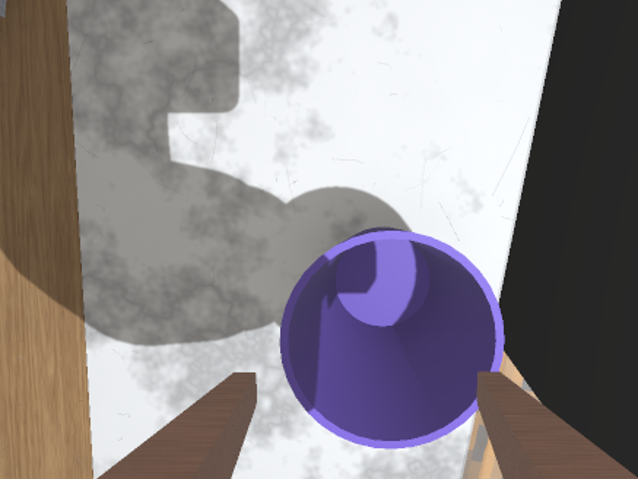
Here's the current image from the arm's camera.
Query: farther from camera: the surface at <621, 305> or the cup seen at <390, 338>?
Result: The surface at <621, 305>, by depth.
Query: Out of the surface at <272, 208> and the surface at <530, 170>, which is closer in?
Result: Should be the surface at <272, 208>.
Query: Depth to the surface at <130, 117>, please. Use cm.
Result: Around 30.0 cm.
